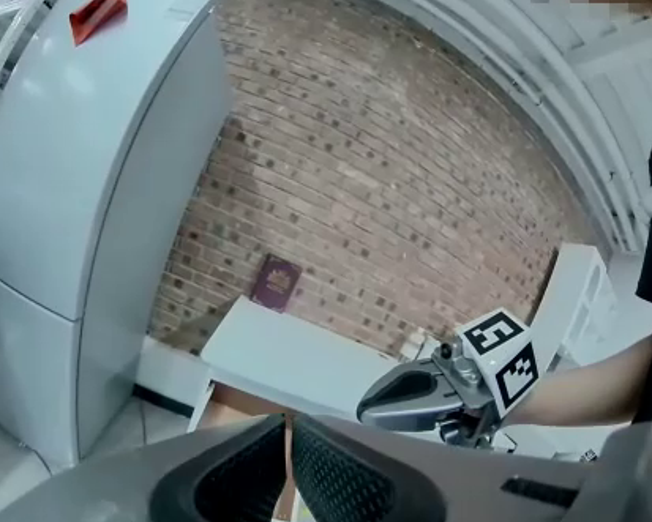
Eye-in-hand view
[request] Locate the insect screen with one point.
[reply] insect screen not visible
